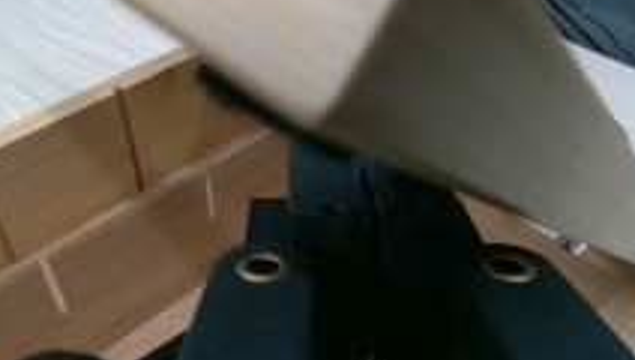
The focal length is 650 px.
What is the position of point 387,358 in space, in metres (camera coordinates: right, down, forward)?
(0.009, 0.022, 0.083)

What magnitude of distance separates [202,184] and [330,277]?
0.185 metres

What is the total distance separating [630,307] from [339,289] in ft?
0.579

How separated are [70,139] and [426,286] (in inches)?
9.56

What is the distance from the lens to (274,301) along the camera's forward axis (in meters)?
0.068

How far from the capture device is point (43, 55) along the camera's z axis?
44.4 centimetres

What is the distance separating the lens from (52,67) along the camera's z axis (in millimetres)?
434

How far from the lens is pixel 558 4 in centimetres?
172.7

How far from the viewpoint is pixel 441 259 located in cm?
7.8

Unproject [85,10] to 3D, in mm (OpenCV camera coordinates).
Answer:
(-181, -131, 489)

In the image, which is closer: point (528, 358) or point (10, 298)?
point (528, 358)

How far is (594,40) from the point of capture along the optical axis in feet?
5.242

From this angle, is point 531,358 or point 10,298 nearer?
point 531,358

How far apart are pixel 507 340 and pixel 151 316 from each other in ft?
0.799

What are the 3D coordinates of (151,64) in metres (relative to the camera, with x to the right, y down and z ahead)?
(-0.079, -0.055, 0.304)

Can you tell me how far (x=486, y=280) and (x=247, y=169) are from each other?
20.6 centimetres

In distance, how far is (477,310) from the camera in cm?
6.8

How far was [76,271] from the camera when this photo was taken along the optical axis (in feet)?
0.779

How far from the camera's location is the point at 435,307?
79 millimetres
